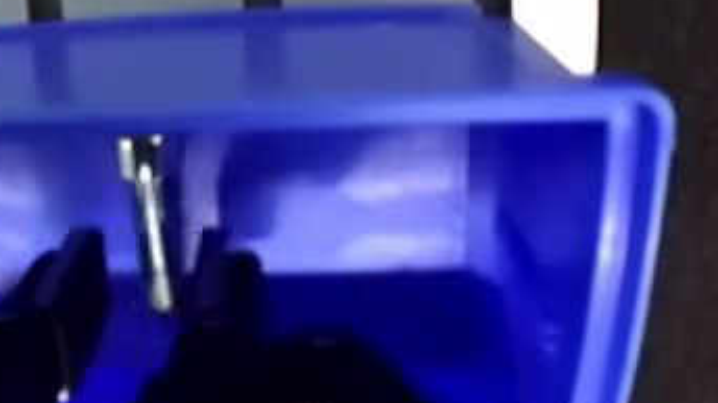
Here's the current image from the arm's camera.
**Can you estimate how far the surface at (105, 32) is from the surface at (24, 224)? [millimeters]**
about 58 mm

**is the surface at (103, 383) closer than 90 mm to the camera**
no

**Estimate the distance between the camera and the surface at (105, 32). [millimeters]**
about 158 mm

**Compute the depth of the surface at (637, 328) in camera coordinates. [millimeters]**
about 115 mm

